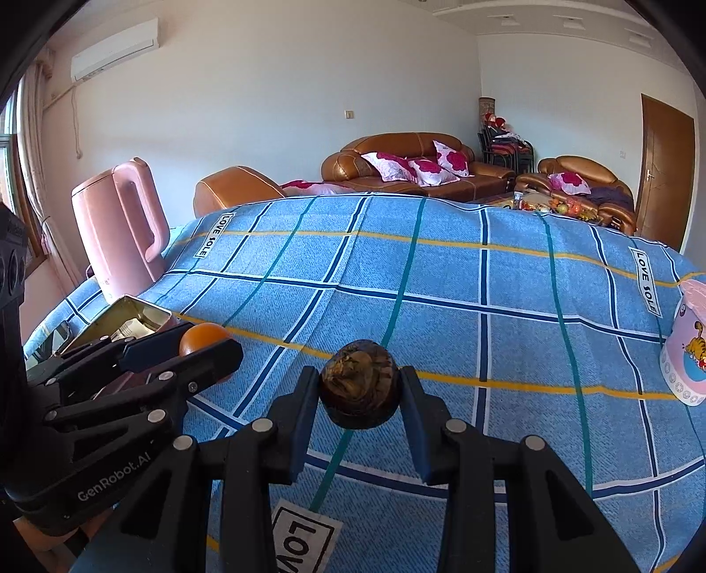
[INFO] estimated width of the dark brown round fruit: 3.5 cm.
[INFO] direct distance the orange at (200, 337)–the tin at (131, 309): 21.1 cm.
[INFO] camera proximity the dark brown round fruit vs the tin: The dark brown round fruit.
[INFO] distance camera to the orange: 13.0 cm.
